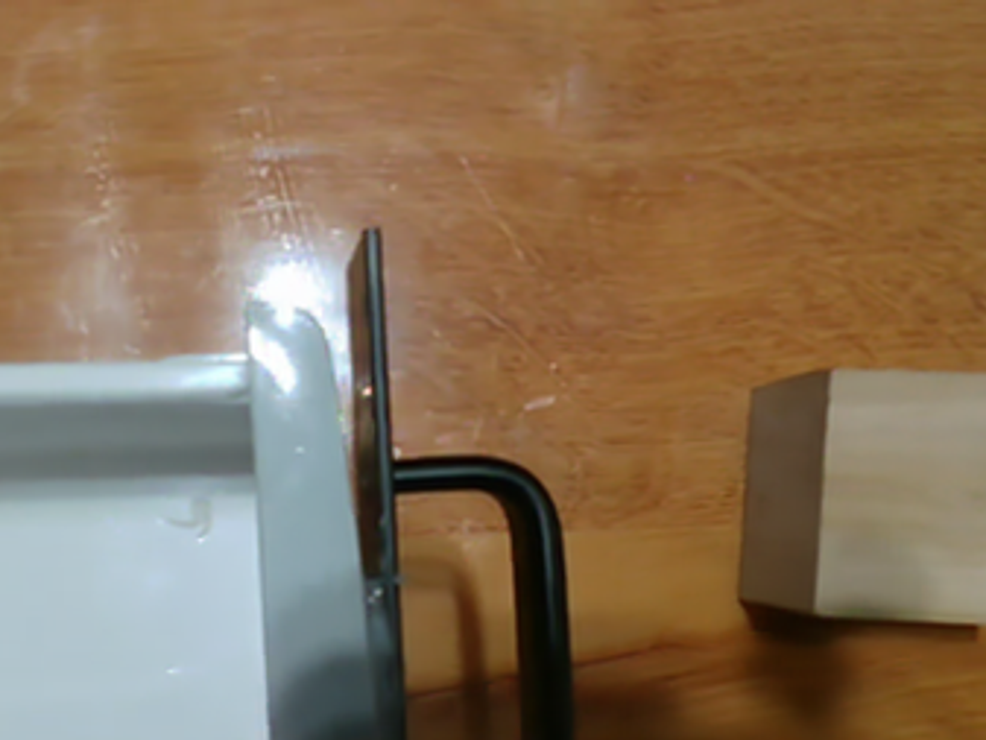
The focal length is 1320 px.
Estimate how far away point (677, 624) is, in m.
0.365
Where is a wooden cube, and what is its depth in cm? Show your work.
Position in the image: (914, 466)
Endpoints: (908, 618), (918, 372)
Size in the image = √((918 - 908)² + (618 - 372)²) = 246 px
Actual size ≈ 5.7 cm
Depth = focal length × actual size / size in the image = 1320 × 5.7 / 246 = 30.6 cm
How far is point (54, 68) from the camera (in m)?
0.357
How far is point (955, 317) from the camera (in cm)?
36.5
